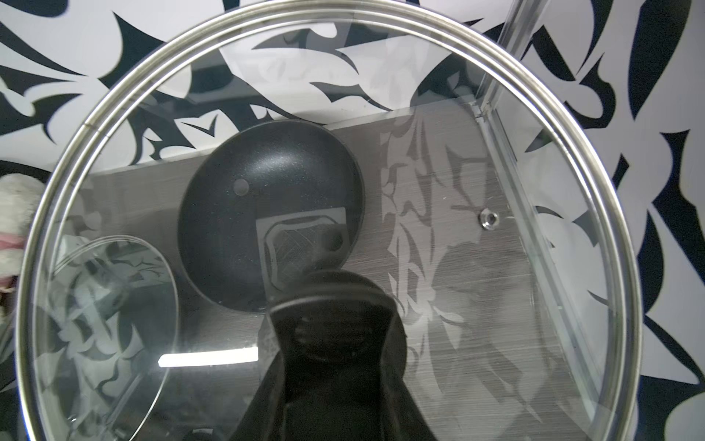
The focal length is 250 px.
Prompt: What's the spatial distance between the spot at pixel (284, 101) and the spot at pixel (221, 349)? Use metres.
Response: They're about 0.436 m apart.

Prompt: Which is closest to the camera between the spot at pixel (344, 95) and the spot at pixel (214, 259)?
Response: The spot at pixel (214, 259) is nearer the lens.

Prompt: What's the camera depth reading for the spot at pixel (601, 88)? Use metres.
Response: It's 0.302 m away.

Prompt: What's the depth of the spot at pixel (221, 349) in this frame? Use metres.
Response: The camera is 0.405 m from the spot at pixel (221, 349).

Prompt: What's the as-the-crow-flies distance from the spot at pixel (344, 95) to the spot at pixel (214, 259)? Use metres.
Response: It's about 0.375 m.

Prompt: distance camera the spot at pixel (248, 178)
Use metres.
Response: It's roughly 0.453 m from the lens.

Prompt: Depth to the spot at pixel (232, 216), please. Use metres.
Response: Looks like 0.439 m.

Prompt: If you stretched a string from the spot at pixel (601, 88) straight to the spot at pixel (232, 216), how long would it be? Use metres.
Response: They're about 0.549 m apart.

